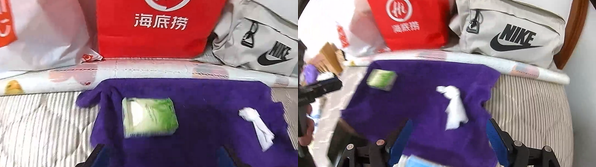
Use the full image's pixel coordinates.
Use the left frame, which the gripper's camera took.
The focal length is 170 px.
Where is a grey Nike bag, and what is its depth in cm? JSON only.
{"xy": [258, 43], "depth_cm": 33.0}
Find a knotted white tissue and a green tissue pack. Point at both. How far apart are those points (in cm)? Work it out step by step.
Knotted white tissue: at (257, 128), depth ≈ 28.8 cm
Green tissue pack: at (150, 117), depth ≈ 23.2 cm
Gap in the image plane ≈ 19.8 cm
Depth gap = 28.8 − 23.2 = 5.6 cm
Straight-line distance = √(gap in the image plane² + depth gap²) = √(19.8² + 5.6²) = 20.6 cm
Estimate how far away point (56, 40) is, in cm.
20.9
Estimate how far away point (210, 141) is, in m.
0.263
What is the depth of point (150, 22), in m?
0.274
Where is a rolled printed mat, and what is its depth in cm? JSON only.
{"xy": [139, 73], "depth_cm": 26.7}
